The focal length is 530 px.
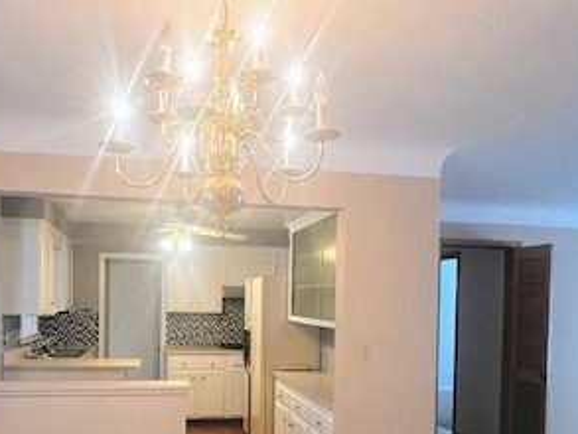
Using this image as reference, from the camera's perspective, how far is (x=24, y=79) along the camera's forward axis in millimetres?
2236

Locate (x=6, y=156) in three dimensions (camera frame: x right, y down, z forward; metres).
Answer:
(-1.47, -0.30, 2.69)

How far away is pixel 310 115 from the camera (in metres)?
2.64

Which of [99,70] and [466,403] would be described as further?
[466,403]

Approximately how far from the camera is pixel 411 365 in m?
3.11

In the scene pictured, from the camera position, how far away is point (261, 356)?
475 centimetres

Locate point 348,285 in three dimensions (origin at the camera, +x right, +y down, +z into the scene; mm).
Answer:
(323, 413, 3087)

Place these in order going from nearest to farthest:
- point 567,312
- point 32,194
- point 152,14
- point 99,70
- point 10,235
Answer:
point 152,14
point 99,70
point 32,194
point 10,235
point 567,312

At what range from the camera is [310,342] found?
16.0 ft

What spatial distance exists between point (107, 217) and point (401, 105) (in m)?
4.00

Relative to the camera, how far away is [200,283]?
6.32m

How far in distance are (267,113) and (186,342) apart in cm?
449

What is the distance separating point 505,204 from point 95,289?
14.6ft

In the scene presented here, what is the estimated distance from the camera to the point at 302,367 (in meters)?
4.78

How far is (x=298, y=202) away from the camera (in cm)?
306

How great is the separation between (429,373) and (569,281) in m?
2.89

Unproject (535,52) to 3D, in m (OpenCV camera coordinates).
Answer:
(0.87, -0.56, 2.18)

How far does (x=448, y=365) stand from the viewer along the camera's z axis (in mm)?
7705

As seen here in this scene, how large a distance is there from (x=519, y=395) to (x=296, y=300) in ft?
7.34

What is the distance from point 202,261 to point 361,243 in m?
3.58

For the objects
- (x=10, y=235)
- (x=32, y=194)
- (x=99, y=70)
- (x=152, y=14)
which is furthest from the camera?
(x=10, y=235)

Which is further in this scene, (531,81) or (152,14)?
(531,81)

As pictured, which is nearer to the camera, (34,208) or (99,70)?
(99,70)
